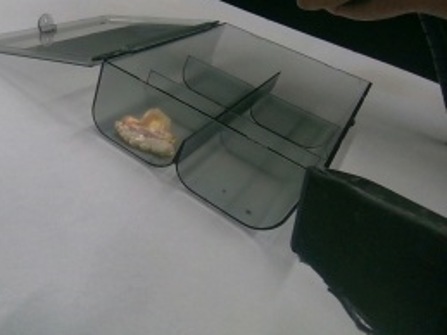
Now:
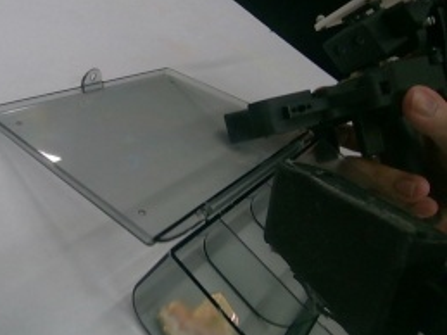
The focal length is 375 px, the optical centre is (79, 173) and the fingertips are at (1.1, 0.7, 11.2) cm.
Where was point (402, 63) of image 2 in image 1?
out of view
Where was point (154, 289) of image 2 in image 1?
[106, 103]
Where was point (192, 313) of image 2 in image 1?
[140, 121]
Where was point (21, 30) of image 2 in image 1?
out of view
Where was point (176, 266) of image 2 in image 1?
[111, 68]
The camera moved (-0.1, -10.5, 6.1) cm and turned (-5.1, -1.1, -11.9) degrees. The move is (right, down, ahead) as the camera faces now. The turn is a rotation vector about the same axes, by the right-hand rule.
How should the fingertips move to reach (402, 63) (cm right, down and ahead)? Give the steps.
Match in image 1: out of view, so can't triangulate
Depth ≈ 22.6 cm
Right of the camera ≈ 19.7 cm
Down from the camera ≈ -6.7 cm
Offset = (right, down, depth) - fingertips = (19.7, -6.7, 22.6) - (1.1, 0.7, 11.2) = (18.6, -7.4, 11.4) cm
If I closed now, would that point be between the fingertips? no
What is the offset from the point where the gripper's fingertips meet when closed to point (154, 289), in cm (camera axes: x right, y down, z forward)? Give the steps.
Match in image 1: (106, 103)
Lens distortion: small
Corrected for the turn = (106, 103) rotated by (5.1, 1.1, 11.9) degrees = (131, 76)
Parallax in y = 76 - 289 = -213 px
Pixels from centre = 76 - 173 = -97 px
Depth = (focal length · move down - pixels from centre · move ahead) / parallax = (375 · (-10.5) - (-97) · 6.1) / (-213) = (-3937.5 - (-591.7)) / (-213) = -3345.8 / (-213) = 15.7 cm
Right of the camera = (x - centre x) · depth / focal length = (154 - 79) · 15.7 / 375 = 3.1 cm
Down from the camera = (y - centre y) · depth / focal length = (289 - 173) · 15.7 / 375 = 4.9 cm
Offset = (right, down, depth) - fingertips = (3.1, 4.9, 15.7) - (1.1, 0.7, 11.2) = (2.0, 4.2, 4.5) cm
If I closed now, would that point be between the fingertips? no
